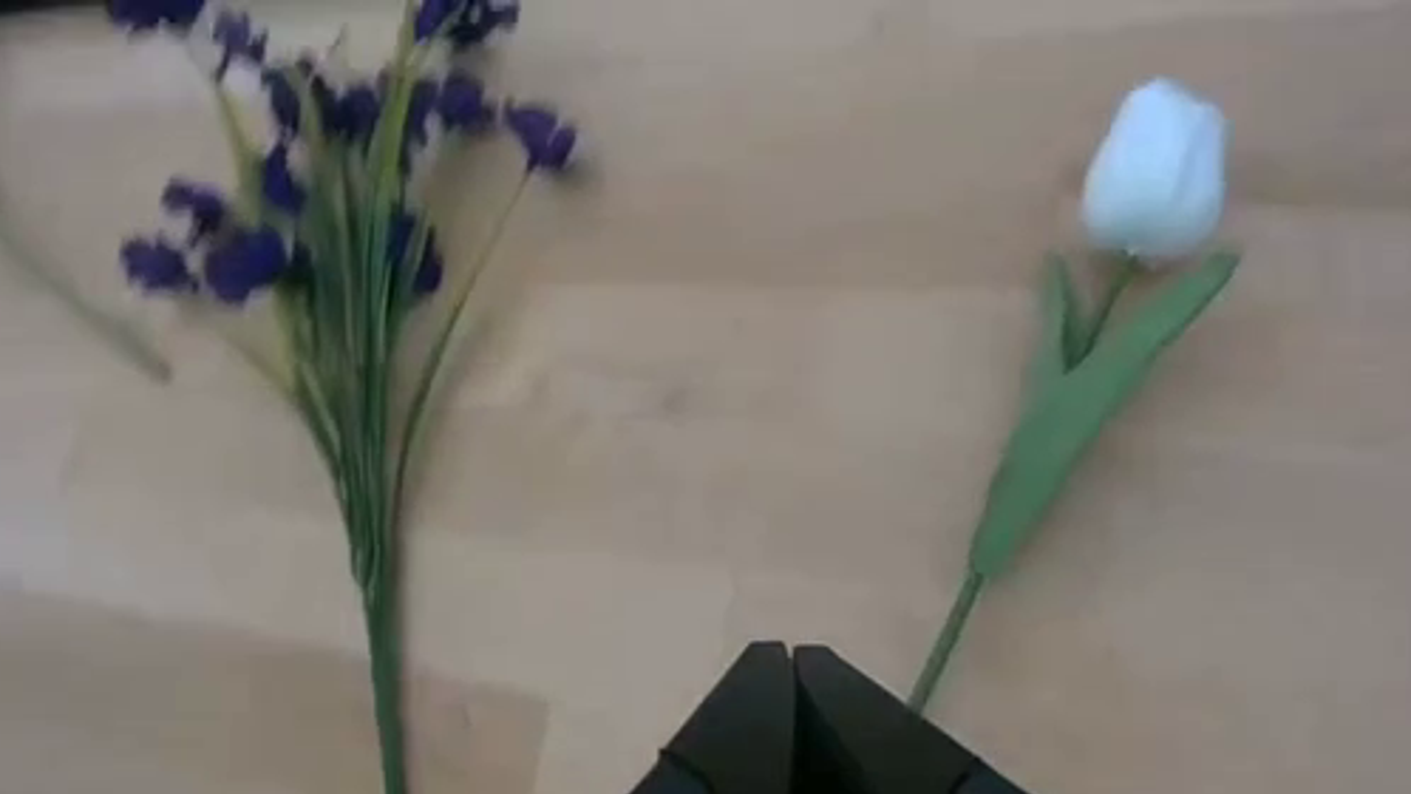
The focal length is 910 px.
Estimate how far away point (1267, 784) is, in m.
0.214
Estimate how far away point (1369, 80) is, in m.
0.256
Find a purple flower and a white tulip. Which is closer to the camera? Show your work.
Purple flower: at (245, 259), depth ≈ 33.5 cm
White tulip: at (1151, 202), depth ≈ 23.7 cm
Depths: 23.7 < 33.5
Answer: white tulip
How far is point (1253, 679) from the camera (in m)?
0.222
